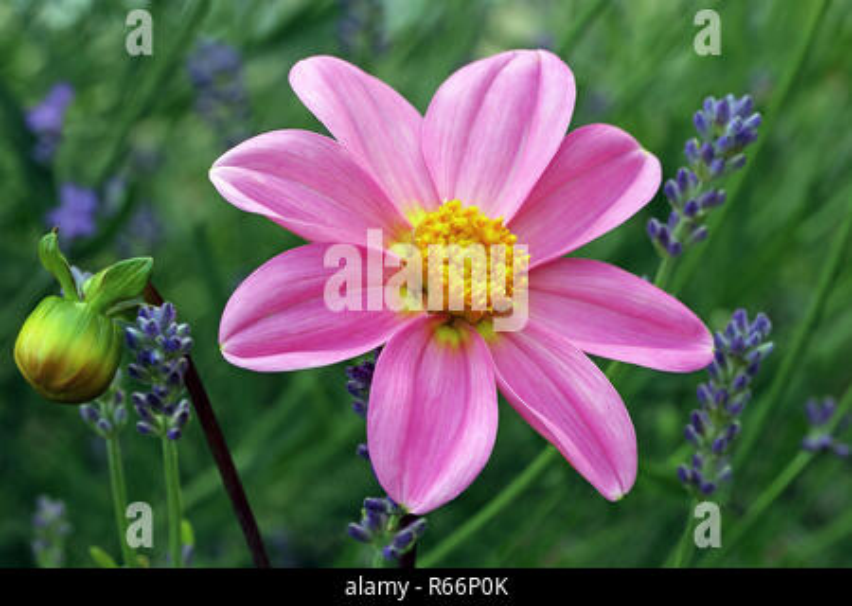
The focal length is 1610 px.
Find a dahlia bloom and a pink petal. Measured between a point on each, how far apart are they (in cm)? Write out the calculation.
Dahlia bloom: pixel (464, 199), depth ≈ 27.9 cm
Pink petal: pixel (305, 186), depth ≈ 25.7 cm
Offset across the image ≈ 2.6 cm
Depth offset = 27.9 - 25.7 = 2.2 cm
Total distance = √(offset across the image² + depth offset²) = √(2.6² + 2.2²) = 3.4 cm
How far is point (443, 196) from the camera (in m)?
0.28
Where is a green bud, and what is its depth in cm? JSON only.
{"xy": [78, 328], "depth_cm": 24.3}
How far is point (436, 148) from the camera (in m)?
0.27
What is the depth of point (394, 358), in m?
0.25
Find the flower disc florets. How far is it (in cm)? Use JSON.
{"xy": [466, 262], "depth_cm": 26.9}
